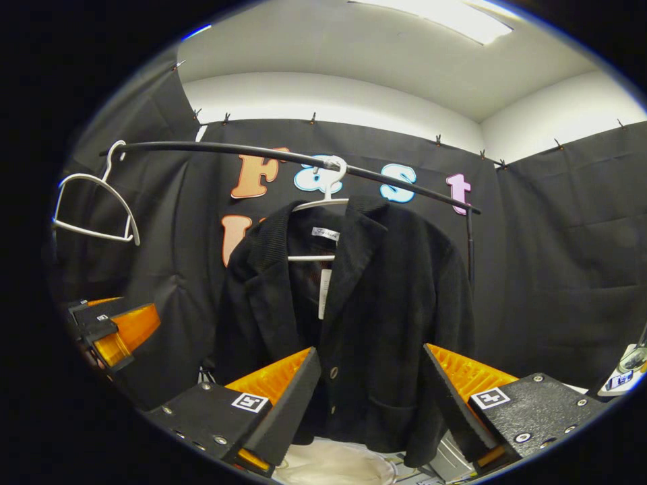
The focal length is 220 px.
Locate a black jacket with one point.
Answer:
(364, 316)

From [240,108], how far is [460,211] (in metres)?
2.167

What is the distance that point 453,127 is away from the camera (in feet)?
5.858

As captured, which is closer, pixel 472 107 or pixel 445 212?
pixel 445 212

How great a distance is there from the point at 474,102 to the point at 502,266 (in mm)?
2205

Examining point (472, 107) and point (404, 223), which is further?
point (472, 107)

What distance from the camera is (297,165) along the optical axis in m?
1.077

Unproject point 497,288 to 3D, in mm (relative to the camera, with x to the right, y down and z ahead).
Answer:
(1066, 332, 994)

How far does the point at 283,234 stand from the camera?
0.356m

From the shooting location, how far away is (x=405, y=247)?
279 mm

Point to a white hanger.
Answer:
(327,195)

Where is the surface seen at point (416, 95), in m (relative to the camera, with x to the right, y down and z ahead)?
(0.987, -2.043, 1.832)

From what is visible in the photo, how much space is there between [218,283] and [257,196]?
535 mm

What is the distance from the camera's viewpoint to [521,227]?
937 millimetres

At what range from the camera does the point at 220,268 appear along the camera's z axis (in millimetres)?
1005

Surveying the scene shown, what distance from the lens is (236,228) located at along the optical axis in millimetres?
1026

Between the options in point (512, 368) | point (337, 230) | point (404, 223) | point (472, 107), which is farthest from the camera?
point (472, 107)

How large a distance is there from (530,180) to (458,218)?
2.149 ft

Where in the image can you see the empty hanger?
(95, 209)

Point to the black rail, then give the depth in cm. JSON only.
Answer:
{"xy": [257, 152], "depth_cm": 33.4}

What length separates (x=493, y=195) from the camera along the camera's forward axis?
1110mm
